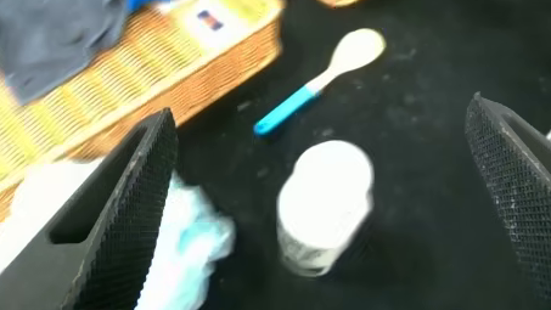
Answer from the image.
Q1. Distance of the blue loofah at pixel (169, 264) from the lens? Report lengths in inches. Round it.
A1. around 11 in

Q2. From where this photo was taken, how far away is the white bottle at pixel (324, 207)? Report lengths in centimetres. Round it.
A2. around 22 cm

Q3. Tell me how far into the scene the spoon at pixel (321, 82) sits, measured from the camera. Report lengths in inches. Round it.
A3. around 16 in

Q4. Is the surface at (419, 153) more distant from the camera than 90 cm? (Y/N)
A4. N

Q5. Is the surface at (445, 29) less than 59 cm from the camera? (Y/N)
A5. Y

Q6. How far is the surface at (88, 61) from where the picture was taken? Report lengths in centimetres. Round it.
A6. around 42 cm

